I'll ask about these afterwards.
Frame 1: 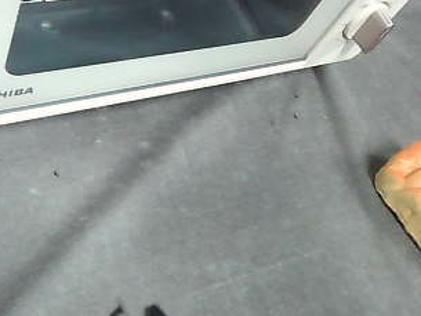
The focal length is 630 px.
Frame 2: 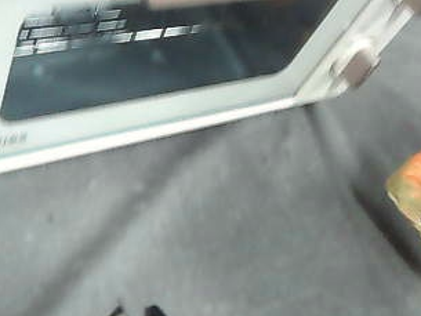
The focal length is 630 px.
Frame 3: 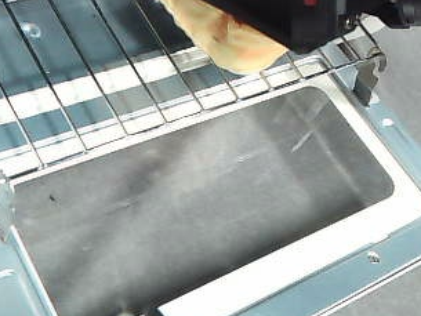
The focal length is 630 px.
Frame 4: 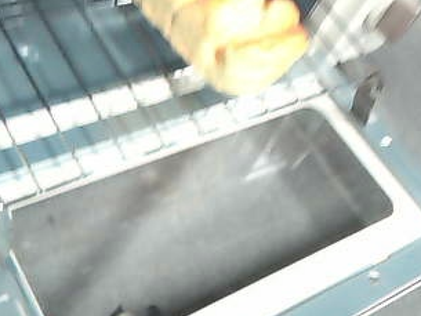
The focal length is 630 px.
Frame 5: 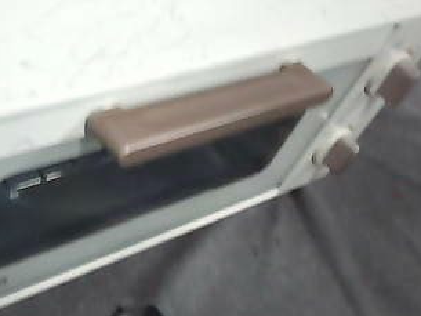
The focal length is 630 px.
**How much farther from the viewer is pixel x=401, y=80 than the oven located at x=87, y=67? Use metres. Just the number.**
0.176

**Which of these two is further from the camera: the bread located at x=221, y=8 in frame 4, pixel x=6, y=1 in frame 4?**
pixel x=6, y=1 in frame 4

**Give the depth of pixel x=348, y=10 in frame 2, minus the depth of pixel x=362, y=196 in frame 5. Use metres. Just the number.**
-0.151

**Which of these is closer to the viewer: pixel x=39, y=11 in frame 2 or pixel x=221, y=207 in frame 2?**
pixel x=39, y=11 in frame 2

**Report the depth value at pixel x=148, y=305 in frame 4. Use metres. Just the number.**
0.346

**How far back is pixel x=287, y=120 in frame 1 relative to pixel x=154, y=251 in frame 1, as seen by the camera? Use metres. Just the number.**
0.122

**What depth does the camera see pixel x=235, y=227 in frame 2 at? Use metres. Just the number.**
0.468

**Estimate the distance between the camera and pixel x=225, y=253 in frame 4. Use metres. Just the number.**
0.383

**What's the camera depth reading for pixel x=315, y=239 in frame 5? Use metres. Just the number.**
0.538

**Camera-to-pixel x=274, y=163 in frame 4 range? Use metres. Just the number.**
0.437

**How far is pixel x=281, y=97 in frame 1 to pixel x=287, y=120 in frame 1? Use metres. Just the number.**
0.025

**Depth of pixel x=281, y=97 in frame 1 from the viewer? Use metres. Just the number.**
0.539

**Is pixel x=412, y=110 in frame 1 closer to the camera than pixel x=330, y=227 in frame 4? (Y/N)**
N

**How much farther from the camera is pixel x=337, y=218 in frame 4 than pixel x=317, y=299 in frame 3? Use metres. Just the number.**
0.094

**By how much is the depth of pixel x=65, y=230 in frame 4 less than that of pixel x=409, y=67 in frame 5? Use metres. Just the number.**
0.079

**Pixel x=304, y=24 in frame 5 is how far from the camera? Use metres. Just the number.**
0.346

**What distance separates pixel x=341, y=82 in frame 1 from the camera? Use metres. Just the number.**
0.583

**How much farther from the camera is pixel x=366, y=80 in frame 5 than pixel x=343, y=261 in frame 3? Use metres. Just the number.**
0.080

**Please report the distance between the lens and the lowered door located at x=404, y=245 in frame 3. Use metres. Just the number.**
0.376

